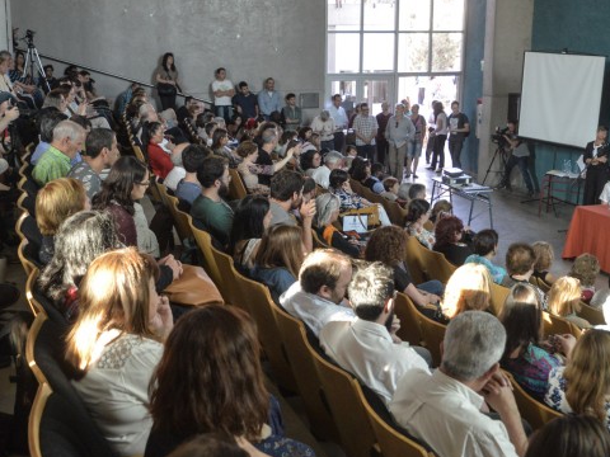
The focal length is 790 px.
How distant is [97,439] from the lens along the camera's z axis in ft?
7.09

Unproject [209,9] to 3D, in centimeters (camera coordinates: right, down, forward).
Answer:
(-170, -387, 1395)

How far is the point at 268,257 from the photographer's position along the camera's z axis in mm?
4175

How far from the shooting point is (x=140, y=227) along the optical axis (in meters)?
4.41

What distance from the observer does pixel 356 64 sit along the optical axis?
1531cm

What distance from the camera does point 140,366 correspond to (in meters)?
2.29

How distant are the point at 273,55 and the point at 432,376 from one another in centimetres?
1244

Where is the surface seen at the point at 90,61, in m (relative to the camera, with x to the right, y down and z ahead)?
(-3.70, -2.88, 13.45)

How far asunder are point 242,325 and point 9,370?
7.37 ft

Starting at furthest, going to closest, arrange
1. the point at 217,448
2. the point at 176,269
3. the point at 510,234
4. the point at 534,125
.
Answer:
the point at 534,125
the point at 510,234
the point at 176,269
the point at 217,448

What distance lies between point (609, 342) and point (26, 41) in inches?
446

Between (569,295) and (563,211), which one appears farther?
(563,211)

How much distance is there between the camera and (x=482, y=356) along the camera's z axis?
256cm

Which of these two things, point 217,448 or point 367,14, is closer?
point 217,448

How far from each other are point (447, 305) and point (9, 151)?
4404mm

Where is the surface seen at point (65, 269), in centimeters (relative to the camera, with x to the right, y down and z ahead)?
(-90, 16, 292)

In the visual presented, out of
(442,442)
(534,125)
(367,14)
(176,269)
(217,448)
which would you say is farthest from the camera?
(367,14)

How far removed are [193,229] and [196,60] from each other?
9738 mm

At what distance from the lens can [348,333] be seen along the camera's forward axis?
124 inches

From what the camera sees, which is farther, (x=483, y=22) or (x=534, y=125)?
(x=483, y=22)

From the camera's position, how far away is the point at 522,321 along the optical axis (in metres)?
3.57

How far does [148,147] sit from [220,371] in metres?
5.90

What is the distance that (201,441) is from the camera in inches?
53.1
